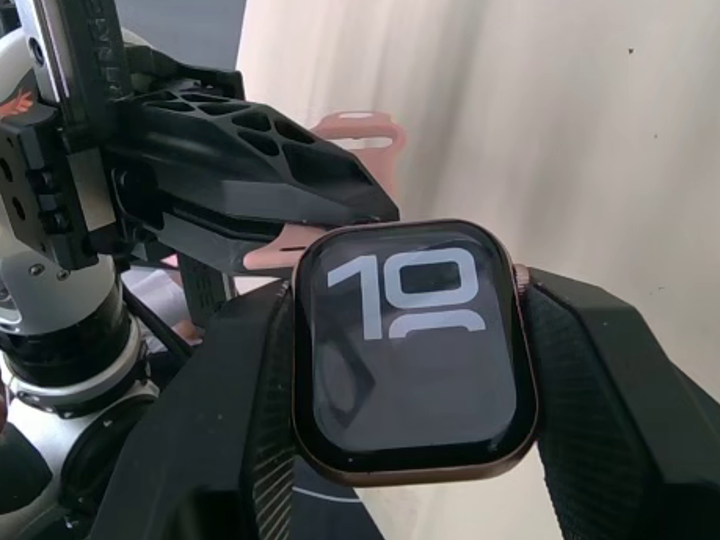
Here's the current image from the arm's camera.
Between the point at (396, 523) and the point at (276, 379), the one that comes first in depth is the point at (276, 379).
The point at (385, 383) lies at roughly 8.9 centimeters from the camera.
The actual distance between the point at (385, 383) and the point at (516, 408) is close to 1.8 centimeters.
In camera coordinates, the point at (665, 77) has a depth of 15.1 centimeters.
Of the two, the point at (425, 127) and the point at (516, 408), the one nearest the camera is the point at (516, 408).
